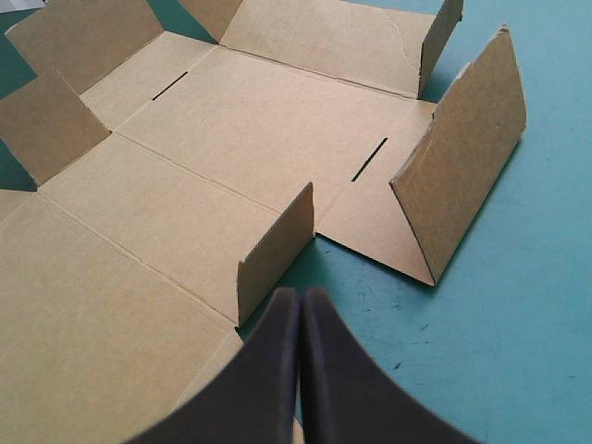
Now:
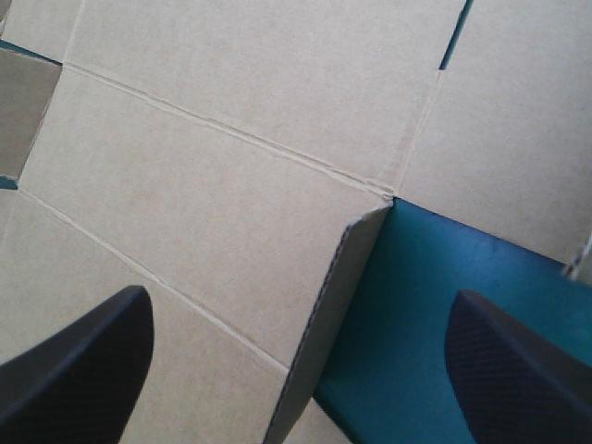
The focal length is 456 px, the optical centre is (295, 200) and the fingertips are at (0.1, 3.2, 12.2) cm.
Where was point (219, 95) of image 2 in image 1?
[223, 170]
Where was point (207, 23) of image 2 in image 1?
[227, 136]
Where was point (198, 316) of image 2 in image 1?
[165, 284]
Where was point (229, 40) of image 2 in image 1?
[239, 146]
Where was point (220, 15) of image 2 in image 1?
[237, 134]
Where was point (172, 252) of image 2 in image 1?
[158, 245]
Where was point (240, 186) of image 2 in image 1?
[222, 216]
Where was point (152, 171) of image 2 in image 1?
[159, 199]
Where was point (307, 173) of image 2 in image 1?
[268, 215]
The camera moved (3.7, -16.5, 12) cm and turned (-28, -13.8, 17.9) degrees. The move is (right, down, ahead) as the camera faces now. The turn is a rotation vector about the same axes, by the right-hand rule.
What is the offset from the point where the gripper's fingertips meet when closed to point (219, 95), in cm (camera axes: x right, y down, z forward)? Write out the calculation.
In image 1: (223, 170)
Lens distortion: small
Corrected for the turn = (223, 170) rotated by (28, 13.8, -17.9) degrees = (286, -66)
Shift in y = -66 - 95 = -161 px
Pixels from centre = -66 - 200 = -266 px
Depth = (focal length * move down - pixels from centre * move ahead) / shift = (456 * (-16.5) - (-266) * 12) / (-161) = (-7524 - (-3192)) / (-161) = -4332 / (-161) = 26.9 cm
Right of the camera = (x - centre x) * depth / focal length = (219 - 295) * 26.9 / 456 = -4.5 cm
Down from the camera = (y - centre y) * depth / focal length = (95 - 200) * 26.9 / 456 = -6.2 cm
Offset = (right, down, depth) - fingertips = (-4.5, -6.2, 26.9) - (0.1, 3.2, 12.2) = (-4.6, -9.4, 14.7) cm
Between the fingers? no
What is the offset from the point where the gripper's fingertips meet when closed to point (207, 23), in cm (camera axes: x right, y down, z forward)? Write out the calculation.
In image 1: (227, 136)
Lens distortion: small
Corrected for the turn = (227, 136) rotated by (28, 13.8, -17.9) degrees = (276, -112)
Shift in y = -112 - 23 = -135 px
Pixels from centre = -112 - 200 = -312 px
Depth = (focal length * move down - pixels from centre * move ahead) / shift = (456 * (-16.5) - (-312) * 12) / (-135) = (-7524 - (-3744)) / (-135) = -3780 / (-135) = 28.0 cm
Right of the camera = (x - centre x) * depth / focal length = (207 - 295) * 28.0 / 456 = -5.4 cm
Down from the camera = (y - centre y) * depth / focal length = (23 - 200) * 28.0 / 456 = -10.9 cm
Offset = (right, down, depth) - fingertips = (-5.4, -10.9, 28.0) - (0.1, 3.2, 12.2) = (-5.5, -14.1, 15.8) cm
Between the fingers? no
